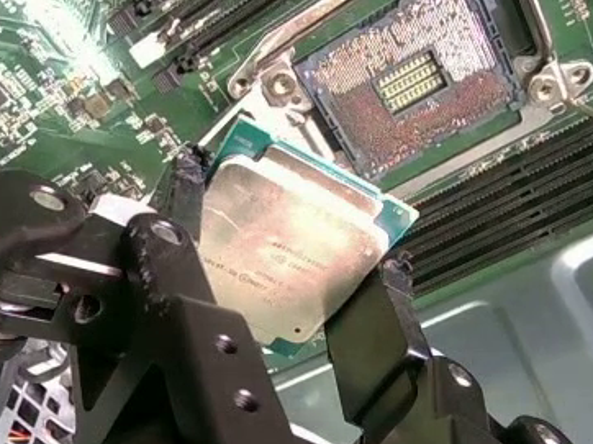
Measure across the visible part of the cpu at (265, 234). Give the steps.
Physical size ≈ 4.1 cm
Endpoints: (203, 198), (356, 287)
Size in pixels = √((356 - 203)² + (287 - 198)²) = 177 px
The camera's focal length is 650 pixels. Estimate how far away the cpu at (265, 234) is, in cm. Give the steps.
Distance from the camera = focal length × physical size / size in pixels = 650 × 4.1 / 177 = 15.1 cm
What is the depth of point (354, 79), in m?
0.207
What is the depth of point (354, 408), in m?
0.134
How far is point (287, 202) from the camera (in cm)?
13.8
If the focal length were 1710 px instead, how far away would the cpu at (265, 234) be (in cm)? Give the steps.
Distance from the camera = focal length × physical size / size in pixels = 1710 × 4.1 / 177 = 39.6 cm
